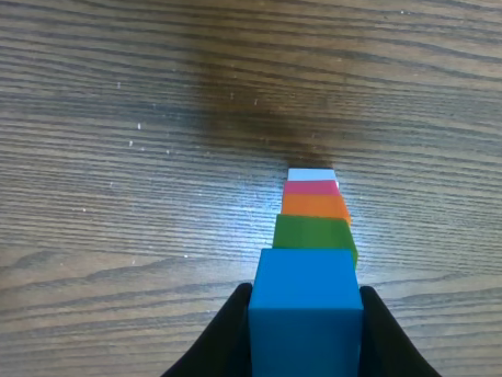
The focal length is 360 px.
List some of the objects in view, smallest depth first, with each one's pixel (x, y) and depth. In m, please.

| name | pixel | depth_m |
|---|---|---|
| green block | [291, 231] | 0.121 |
| orange block | [309, 205] | 0.145 |
| pink block | [329, 186] | 0.172 |
| light blue block | [294, 174] | 0.192 |

